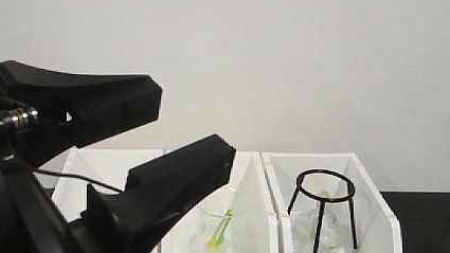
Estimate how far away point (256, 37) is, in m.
0.841
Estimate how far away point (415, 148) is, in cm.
92.8
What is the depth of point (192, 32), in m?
0.842
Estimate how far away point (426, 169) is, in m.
0.941
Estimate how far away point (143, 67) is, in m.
0.866
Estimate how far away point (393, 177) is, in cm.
94.9
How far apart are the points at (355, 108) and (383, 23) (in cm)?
14.8
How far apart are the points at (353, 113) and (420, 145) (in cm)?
14.5
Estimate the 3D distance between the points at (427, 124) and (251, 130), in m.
0.303
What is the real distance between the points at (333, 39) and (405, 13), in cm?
11.8
